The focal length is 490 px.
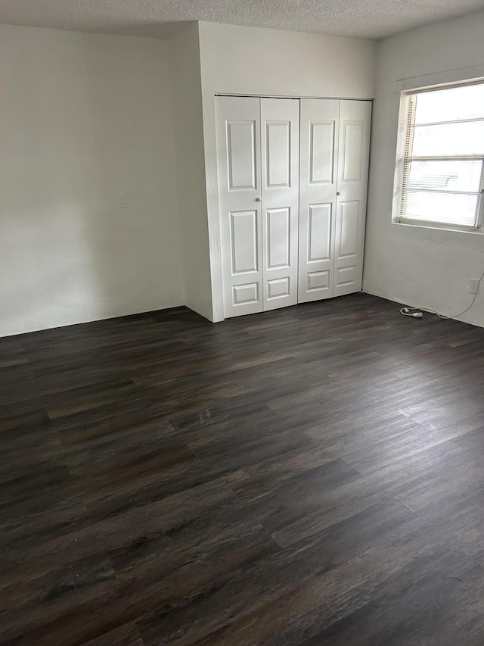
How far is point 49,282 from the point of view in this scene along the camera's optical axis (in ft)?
15.0

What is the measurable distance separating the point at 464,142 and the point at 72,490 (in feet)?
13.3

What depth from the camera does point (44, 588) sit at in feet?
6.02

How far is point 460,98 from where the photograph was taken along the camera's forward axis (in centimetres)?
422

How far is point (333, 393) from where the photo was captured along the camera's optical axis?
3252mm

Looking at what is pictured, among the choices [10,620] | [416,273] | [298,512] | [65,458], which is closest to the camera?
[10,620]

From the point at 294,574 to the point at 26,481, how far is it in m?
1.42

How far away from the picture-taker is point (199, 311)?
4988 mm

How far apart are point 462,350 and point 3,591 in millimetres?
3440

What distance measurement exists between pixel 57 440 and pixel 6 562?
35.9 inches

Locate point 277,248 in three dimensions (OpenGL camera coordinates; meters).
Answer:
(0.35, 0.74, -4.84)

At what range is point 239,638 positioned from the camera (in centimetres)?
162

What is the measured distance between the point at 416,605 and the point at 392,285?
3876mm

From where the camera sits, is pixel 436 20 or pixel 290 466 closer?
pixel 290 466

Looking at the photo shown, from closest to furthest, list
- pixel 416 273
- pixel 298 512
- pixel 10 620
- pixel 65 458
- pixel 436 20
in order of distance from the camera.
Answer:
1. pixel 10 620
2. pixel 298 512
3. pixel 65 458
4. pixel 436 20
5. pixel 416 273

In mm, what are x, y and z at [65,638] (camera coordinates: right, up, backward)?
(-591, -1056, -1636)

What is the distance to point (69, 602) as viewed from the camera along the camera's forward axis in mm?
1772

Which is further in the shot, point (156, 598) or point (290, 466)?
point (290, 466)

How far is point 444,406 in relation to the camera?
306 centimetres

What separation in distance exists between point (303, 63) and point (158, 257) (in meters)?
2.28

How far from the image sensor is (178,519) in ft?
7.09

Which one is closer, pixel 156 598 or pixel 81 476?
pixel 156 598

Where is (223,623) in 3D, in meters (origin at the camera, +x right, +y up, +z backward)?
(-0.06, -1.03, -1.67)
